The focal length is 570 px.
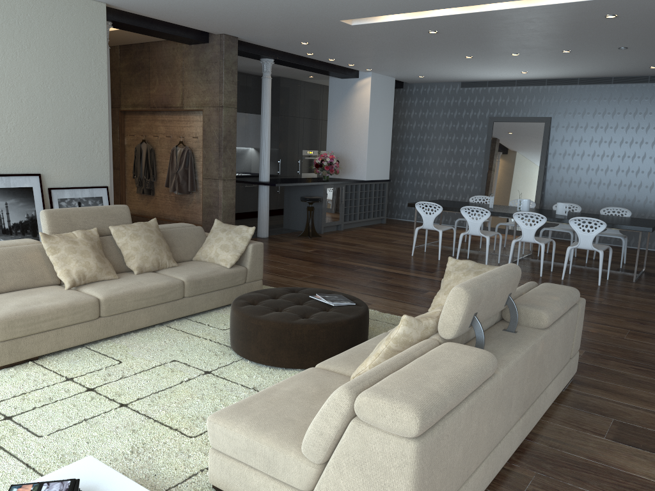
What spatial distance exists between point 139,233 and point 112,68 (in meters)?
5.37

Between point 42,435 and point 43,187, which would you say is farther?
point 43,187

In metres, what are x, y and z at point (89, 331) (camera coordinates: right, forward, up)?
(-1.73, 4.14, -0.63)

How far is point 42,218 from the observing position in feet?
14.9

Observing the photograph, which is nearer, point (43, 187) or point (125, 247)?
point (125, 247)

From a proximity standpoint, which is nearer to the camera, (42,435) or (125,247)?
(42,435)

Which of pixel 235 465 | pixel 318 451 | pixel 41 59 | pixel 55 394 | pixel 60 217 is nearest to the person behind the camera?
pixel 318 451

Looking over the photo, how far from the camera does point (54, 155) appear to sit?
600 centimetres

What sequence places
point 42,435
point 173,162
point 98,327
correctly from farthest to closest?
point 173,162, point 98,327, point 42,435

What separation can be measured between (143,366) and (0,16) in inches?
152

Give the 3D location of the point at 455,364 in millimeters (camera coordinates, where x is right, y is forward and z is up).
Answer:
(512, 2264, -474)

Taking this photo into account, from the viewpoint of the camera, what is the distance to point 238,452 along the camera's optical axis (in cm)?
235

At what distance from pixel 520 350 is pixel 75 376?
8.92 feet

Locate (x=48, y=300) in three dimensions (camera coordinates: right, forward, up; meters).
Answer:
(-1.96, 3.99, -0.38)

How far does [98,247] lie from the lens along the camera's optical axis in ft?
15.3

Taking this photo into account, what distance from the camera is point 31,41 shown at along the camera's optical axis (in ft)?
18.6

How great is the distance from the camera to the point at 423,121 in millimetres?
12269

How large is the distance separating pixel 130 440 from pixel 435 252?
6616 millimetres

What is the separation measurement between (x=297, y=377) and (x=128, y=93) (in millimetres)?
7508

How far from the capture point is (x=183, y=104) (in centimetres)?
830

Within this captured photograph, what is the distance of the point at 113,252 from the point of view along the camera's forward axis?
4868 mm

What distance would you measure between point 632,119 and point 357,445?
9.98m

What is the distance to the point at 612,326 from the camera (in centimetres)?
530
